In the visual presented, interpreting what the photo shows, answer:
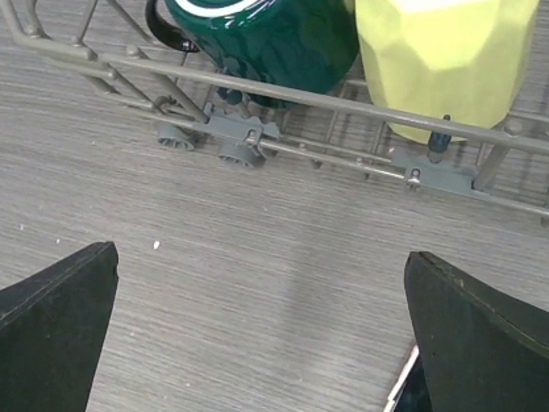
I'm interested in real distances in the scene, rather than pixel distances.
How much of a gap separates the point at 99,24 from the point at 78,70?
192mm

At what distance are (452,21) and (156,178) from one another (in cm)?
23.9

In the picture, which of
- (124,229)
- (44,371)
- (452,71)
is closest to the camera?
(44,371)

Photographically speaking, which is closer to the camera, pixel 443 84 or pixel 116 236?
pixel 443 84

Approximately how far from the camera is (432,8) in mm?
189

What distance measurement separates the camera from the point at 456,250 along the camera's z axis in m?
0.315

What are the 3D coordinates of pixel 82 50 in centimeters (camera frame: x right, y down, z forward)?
(-8.0, -6.5, 21.3)

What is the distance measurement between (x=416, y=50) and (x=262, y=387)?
0.741 ft

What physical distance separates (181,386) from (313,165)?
0.171 metres

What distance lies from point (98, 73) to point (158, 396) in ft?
0.718

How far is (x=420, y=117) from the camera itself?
17.5 cm

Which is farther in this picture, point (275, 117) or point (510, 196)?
point (275, 117)

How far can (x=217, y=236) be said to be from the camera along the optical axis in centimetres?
35.2

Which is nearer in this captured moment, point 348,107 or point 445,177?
point 348,107

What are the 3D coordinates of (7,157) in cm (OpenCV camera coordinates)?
(-21.2, -3.9, 40.3)

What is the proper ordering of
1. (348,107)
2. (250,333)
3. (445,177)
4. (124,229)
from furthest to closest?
(124,229) → (250,333) → (445,177) → (348,107)

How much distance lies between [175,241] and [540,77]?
260 mm

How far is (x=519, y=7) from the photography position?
197 mm

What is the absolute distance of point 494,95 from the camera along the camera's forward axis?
0.243m

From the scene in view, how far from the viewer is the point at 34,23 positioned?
247 millimetres

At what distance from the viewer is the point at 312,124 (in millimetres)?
348

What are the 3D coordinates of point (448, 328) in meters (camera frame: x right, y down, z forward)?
(0.038, 0.027, 0.114)

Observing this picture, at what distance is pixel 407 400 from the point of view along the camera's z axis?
0.299m
